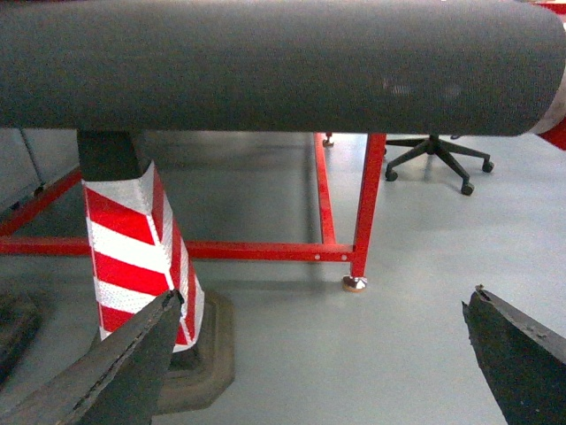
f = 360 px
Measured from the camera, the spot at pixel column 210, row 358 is 34.7 in away.
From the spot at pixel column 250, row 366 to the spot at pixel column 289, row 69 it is 31.4 in.
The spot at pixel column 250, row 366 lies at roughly 35.4 in from the camera.
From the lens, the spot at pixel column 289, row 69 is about 10.7 in away.
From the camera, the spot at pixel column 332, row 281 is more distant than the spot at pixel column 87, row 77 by 34.1 in.
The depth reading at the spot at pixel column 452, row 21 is 10.5 in.
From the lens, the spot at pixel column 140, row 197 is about 26.0 in away.
